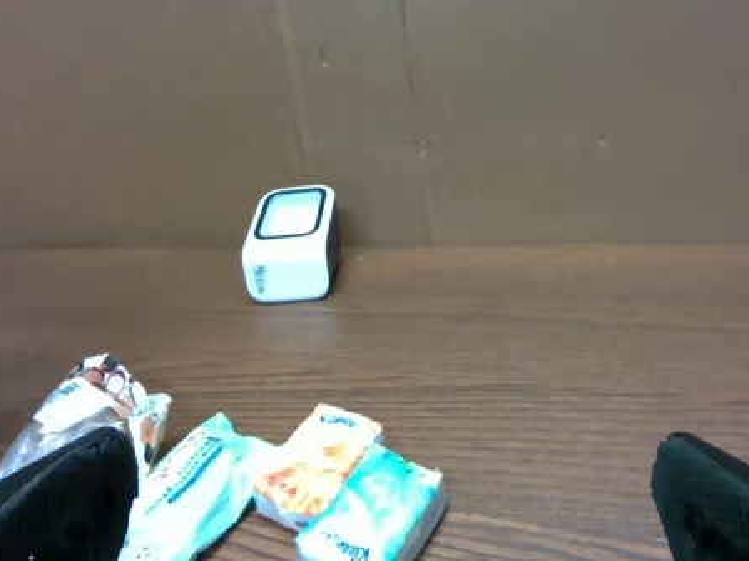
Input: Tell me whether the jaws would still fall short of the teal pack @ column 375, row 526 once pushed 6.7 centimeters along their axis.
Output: Yep.
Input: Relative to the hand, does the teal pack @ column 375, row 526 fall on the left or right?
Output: My answer: left.
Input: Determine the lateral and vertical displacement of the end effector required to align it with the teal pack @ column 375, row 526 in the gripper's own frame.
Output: It's 1.2 centimeters left and 16.4 centimeters down.
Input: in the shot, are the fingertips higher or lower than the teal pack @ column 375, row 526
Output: In the shot, the fingertips appear higher than the teal pack @ column 375, row 526.
